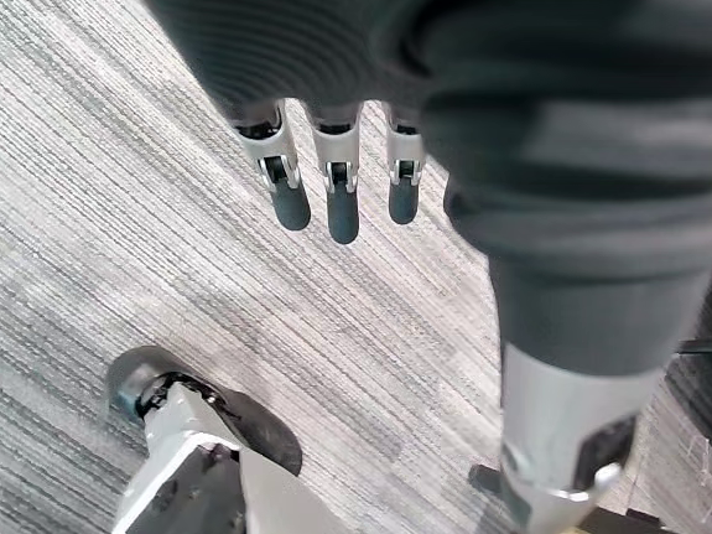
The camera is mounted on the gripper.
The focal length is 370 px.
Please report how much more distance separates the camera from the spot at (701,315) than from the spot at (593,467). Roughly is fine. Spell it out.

Fifty-eight centimetres

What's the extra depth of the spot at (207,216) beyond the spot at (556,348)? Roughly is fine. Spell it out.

Thirty-five centimetres

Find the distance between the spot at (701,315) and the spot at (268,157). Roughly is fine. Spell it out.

Eighty-four centimetres

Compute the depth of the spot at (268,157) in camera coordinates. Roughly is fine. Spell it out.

Thirteen centimetres

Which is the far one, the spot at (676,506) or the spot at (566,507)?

The spot at (676,506)

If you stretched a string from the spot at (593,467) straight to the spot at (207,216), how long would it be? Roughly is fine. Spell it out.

Forty-one centimetres

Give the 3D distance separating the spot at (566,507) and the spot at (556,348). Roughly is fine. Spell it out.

Four centimetres

